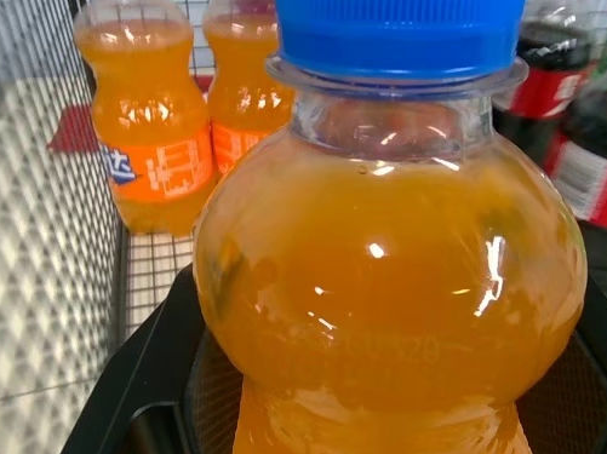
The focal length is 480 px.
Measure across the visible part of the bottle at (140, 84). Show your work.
Physical span ≈ 5.4 cm
Endpoints: (95, 94), (189, 74)
Span in the image = sqrt((189 - 95)^2 + (94 - 74)^2) = 96 px
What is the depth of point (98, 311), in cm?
24.8
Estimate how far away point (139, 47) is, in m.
0.240
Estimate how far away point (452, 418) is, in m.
0.065
